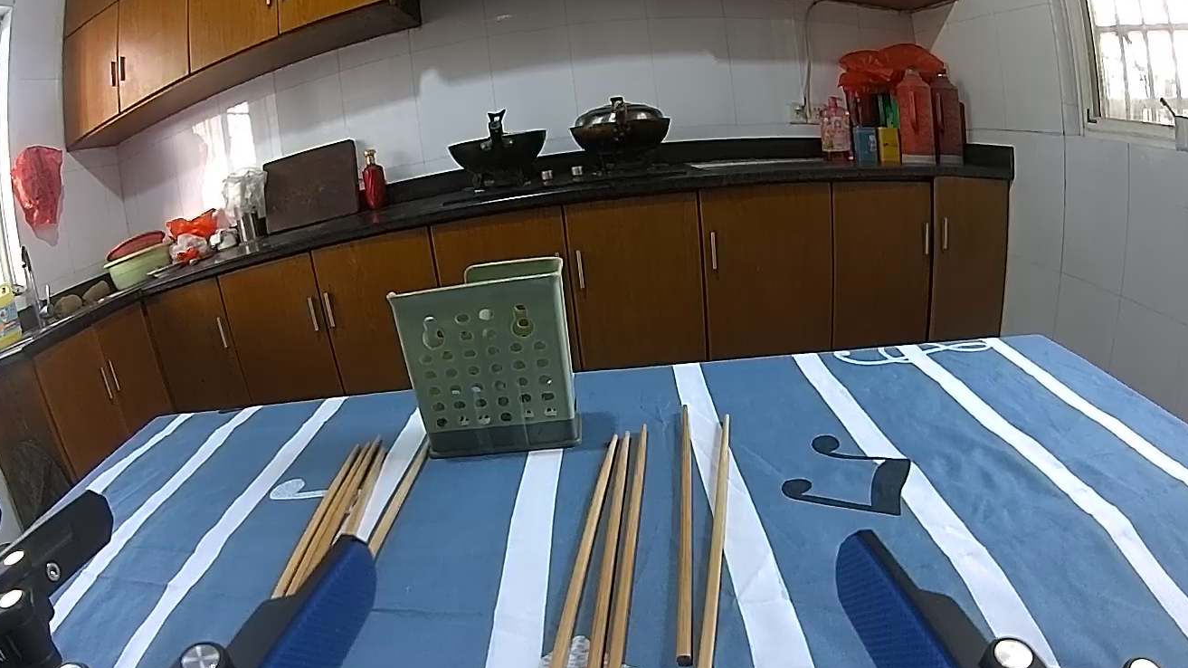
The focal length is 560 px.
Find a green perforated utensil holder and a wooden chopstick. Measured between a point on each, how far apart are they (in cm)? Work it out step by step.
Green perforated utensil holder: at (487, 345), depth ≈ 41.2 cm
Wooden chopstick: at (598, 496), depth ≈ 36.9 cm
Gap across the image ≈ 13.5 cm
Depth gap = 41.2 - 36.9 = 4.3 cm
Straight-line distance = sqrt(gap across the image^2 + depth gap^2) = sqrt(13.5^2 + 4.3^2) = 14.2 cm
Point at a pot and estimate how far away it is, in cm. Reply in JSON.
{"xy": [618, 128], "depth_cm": 154.7}
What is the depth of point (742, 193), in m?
1.480
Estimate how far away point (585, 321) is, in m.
1.594
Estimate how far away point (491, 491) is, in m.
0.399
